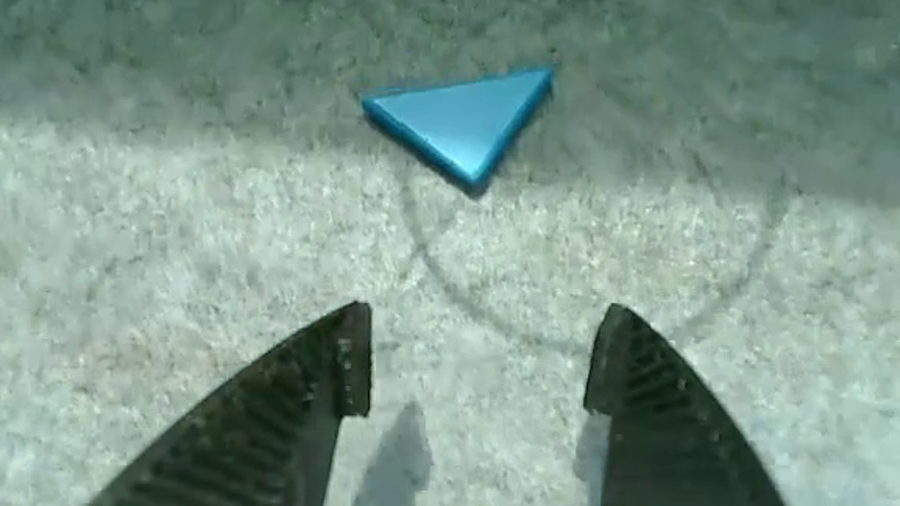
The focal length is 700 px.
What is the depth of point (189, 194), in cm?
18.0
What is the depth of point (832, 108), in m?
0.176
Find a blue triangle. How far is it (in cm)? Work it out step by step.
Position in the image: (460, 127)
Opposite edges: (456, 83), (472, 188)
Span in pixels = √((472 - 456)² + (188 - 83)²) = 106 px
Real span ≈ 2.6 cm
Depth = focal length × real span / span in pixels = 700 × 2.6 / 106 = 17.2 cm
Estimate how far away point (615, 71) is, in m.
0.181
